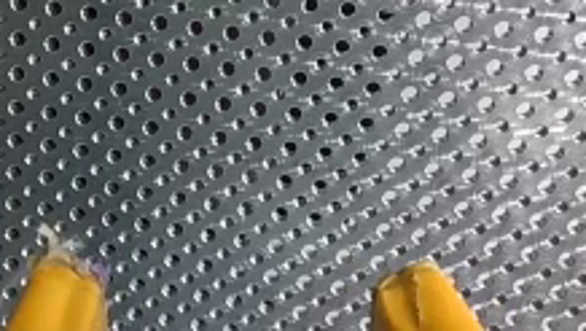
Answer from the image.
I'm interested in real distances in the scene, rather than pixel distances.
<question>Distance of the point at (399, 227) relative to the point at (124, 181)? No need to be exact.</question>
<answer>16 cm</answer>
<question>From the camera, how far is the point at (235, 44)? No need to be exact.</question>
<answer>43 cm</answer>
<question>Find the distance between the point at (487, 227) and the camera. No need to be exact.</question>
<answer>46 cm</answer>
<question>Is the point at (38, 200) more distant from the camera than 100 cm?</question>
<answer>no</answer>
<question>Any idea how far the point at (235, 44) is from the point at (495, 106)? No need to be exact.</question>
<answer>14 cm</answer>
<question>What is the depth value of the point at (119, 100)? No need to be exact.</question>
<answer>45 cm</answer>
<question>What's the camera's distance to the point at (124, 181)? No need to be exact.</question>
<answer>46 cm</answer>
